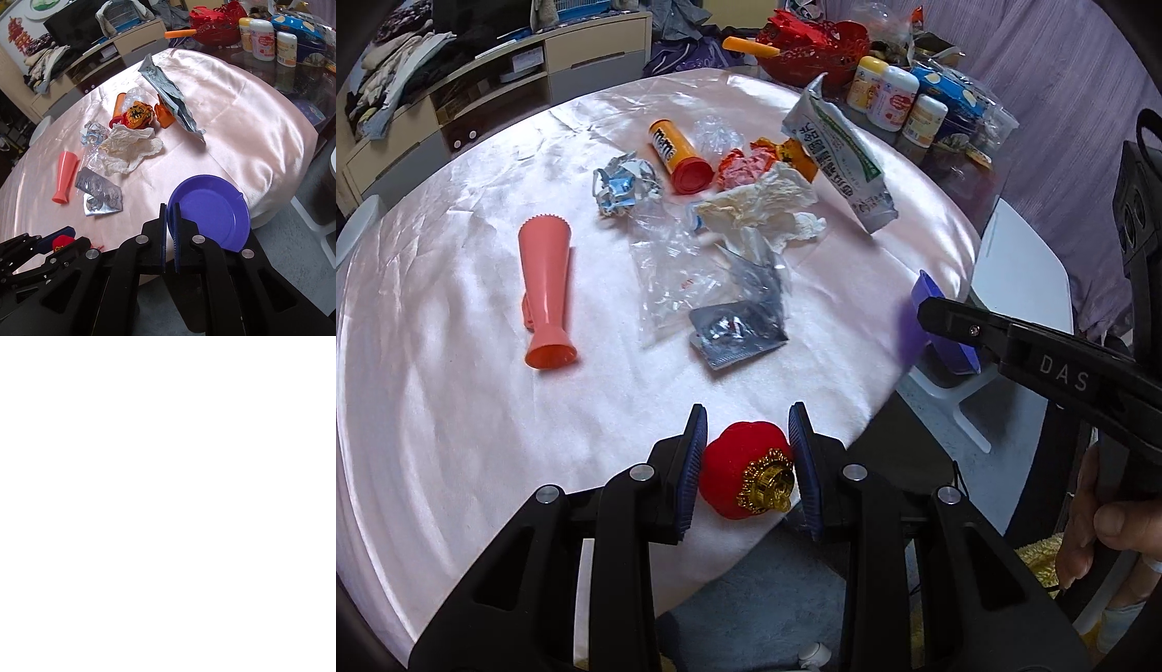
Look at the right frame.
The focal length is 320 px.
Input: Camera distance of the long silver snack bag seen at <844, 160>? No need to be exact.
Output: Depth: 19 centimeters.
Input: What's the z-distance of the point at <902, 220> from the camera? No need to be exact.
Output: Depth: 25 centimeters.
Input: What's the camera's distance to the pink cone-shaped cup seen at <544, 295>? No need to be exact.
Output: I'd say 14 centimeters.
Input: Give an estimate of the distance between the small red lantern ornament seen at <745, 473> and the pink cone-shaped cup seen at <544, 295>. No need to be exact.
Output: Roughly 13 centimeters.
